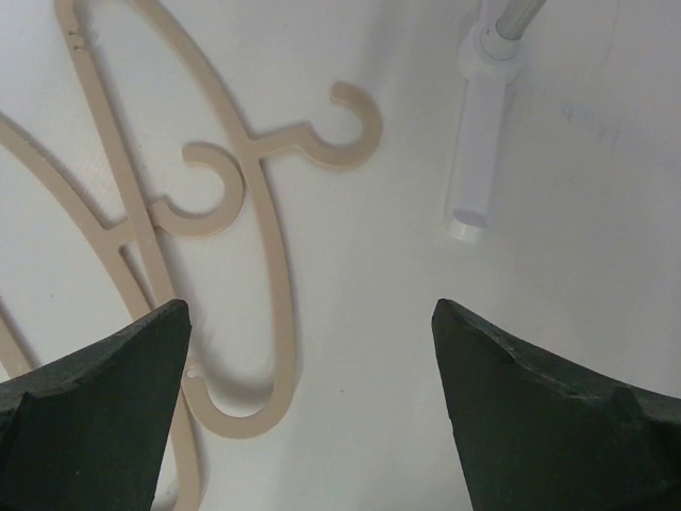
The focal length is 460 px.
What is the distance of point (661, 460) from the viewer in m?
0.055

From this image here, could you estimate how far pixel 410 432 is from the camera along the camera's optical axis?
1.171ft

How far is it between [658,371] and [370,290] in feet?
0.827

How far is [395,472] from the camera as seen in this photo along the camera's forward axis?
0.349m

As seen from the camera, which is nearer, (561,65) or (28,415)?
(28,415)

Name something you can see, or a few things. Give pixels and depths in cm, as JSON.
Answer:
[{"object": "tabletop", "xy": [607, 213], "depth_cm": 42.1}]

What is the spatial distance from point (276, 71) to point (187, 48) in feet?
0.266

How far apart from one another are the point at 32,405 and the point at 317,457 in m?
0.308

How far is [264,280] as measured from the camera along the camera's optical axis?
366mm

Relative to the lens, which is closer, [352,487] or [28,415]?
[28,415]

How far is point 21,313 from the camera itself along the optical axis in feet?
1.101

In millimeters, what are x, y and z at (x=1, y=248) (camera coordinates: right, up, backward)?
(-266, 5, -343)

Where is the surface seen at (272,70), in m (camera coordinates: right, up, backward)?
(-0.061, 0.165, -0.407)

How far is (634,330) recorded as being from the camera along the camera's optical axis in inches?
15.75

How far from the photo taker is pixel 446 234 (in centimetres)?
39.6

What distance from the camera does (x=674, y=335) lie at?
40.4 cm

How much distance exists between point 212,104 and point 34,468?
37.2 centimetres

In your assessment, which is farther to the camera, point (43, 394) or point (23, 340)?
point (23, 340)
